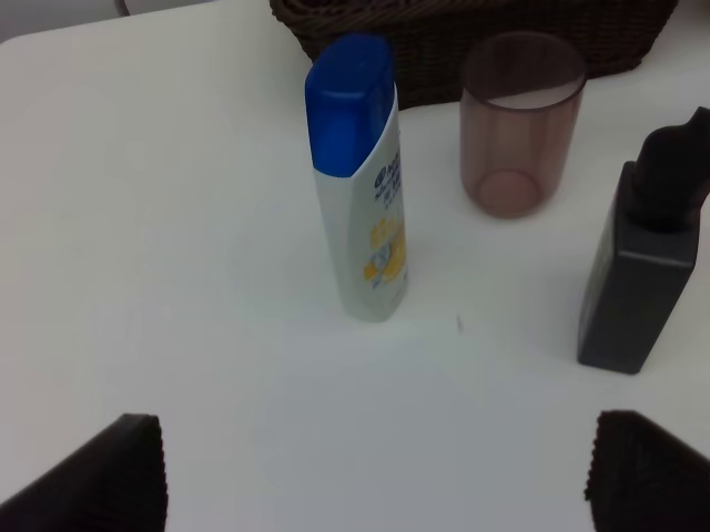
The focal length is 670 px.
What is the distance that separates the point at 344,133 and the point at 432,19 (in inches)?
7.40

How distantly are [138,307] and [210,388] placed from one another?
81 mm

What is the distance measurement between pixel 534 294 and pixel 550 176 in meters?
0.07

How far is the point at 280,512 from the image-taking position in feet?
1.18

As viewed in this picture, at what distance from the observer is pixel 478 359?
0.40 metres

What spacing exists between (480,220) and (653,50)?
221 mm

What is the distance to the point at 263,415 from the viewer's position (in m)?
0.39

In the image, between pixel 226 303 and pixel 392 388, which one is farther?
pixel 226 303

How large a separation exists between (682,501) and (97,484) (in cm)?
7.8

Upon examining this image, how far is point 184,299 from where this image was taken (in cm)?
44.3

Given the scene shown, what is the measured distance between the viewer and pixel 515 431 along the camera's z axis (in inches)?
14.79

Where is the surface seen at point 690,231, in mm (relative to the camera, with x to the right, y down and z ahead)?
(146, -14, 295)

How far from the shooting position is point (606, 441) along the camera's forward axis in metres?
0.11

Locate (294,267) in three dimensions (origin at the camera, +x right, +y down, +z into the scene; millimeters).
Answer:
(-40, 4, 452)

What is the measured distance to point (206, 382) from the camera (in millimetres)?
408

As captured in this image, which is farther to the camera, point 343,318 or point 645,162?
point 343,318

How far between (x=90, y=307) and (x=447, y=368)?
0.23 m

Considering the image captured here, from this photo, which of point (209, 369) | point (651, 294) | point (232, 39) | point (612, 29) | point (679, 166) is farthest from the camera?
point (232, 39)

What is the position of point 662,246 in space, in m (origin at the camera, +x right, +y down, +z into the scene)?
(0.134, -0.007, 0.294)

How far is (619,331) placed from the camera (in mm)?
349

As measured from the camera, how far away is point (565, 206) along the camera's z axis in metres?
0.46

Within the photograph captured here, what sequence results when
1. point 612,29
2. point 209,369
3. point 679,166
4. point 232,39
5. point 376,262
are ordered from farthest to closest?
point 232,39 > point 612,29 > point 209,369 > point 376,262 > point 679,166

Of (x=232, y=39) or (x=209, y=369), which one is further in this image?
(x=232, y=39)
